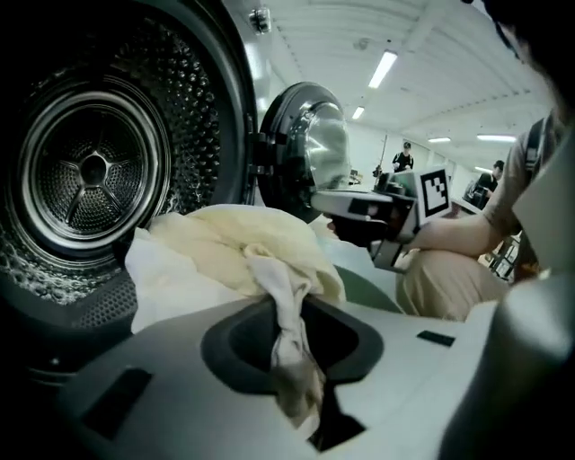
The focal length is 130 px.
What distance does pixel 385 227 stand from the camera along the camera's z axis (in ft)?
0.506

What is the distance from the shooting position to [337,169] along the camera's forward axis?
1.333 ft

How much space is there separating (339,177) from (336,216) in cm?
30.1

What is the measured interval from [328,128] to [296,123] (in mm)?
127

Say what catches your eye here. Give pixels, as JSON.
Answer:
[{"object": "cream cloth", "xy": [234, 242]}]

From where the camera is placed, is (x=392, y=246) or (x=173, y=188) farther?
(x=173, y=188)

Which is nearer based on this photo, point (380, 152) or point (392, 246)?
point (392, 246)

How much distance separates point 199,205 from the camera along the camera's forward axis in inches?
15.96

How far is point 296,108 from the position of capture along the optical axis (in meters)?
0.241

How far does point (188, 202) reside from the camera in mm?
415

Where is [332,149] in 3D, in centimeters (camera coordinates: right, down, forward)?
(13.4, -23.8, 36.3)

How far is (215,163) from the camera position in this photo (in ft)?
1.222

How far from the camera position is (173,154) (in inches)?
15.68

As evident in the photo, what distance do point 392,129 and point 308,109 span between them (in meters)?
6.217

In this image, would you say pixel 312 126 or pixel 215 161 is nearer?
pixel 312 126

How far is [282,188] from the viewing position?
32.1cm

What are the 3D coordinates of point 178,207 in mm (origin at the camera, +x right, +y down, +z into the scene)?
(-412, -77, 423)

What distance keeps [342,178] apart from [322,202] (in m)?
0.342
